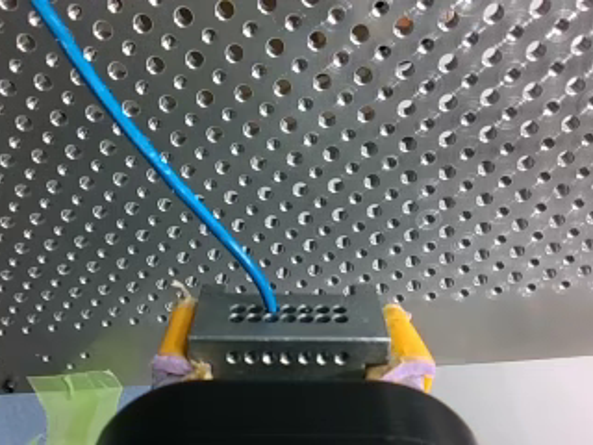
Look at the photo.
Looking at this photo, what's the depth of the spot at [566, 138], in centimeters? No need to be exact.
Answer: Depth: 29 centimeters.
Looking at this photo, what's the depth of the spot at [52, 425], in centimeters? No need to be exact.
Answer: Depth: 45 centimeters.
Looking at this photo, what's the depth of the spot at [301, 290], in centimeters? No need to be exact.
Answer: Depth: 36 centimeters.
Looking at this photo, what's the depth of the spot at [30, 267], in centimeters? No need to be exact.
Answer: Depth: 36 centimeters.
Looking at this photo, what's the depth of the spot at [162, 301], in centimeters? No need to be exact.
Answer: Depth: 37 centimeters.
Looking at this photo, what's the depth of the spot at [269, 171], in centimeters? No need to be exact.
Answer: Depth: 31 centimeters.
